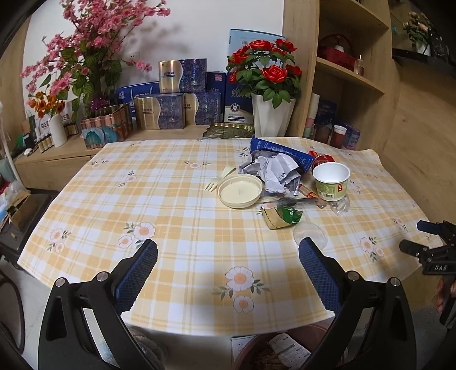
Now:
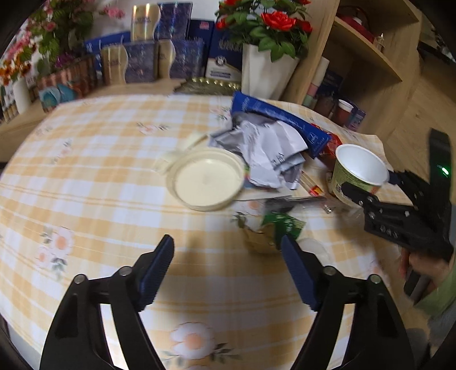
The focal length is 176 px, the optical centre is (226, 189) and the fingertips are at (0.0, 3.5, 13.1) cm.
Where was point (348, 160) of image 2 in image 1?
[320, 172]
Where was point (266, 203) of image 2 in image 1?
[277, 201]
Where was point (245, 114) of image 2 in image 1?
[259, 151]
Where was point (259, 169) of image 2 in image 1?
[270, 182]
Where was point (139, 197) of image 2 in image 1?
[199, 204]
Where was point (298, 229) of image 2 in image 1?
[299, 216]
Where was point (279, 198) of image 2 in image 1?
[285, 198]
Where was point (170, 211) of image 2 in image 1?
[220, 210]
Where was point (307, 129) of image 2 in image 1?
[298, 155]
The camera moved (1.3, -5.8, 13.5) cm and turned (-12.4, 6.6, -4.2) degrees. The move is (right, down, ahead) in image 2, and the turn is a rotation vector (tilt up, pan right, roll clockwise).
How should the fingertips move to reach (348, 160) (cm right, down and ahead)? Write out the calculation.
In image 1: (320, 172)
Lens distortion: too large to triangulate
Depth by eye: about 21.2 cm
Right of the camera: about 18.1 cm
Down from the camera: about -4.3 cm
Offset = (right, down, depth) - fingertips = (18.1, -4.3, 21.2) - (0.0, 3.5, 13.1) = (18.1, -7.8, 8.1) cm
If I closed now, would that point be between the fingertips? no
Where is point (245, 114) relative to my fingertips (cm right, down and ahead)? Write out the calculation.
In image 1: (259, 151)
Lens distortion: small
Without the rotation = (259, 151) rotated by (12.4, -6.6, 4.2) degrees = (244, 111)
Disparity in y = 111 - 114 = -3 px, too small to triangulate
Depth by eye: about 21.7 cm
Right of the camera: about 2.5 cm
Down from the camera: about -9.9 cm
Offset = (right, down, depth) - fingertips = (2.5, -9.9, 21.7) - (0.0, 3.5, 13.1) = (2.5, -13.4, 8.6) cm
If I closed now, would that point be between the fingertips? no
